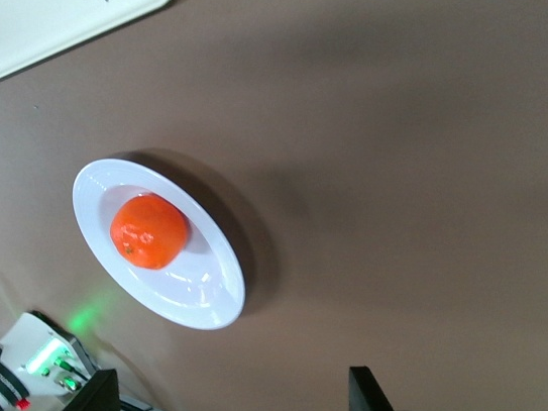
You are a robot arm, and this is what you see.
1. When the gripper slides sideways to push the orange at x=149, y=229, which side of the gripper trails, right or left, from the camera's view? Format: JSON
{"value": "right"}
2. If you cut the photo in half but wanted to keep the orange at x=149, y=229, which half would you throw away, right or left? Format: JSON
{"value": "right"}
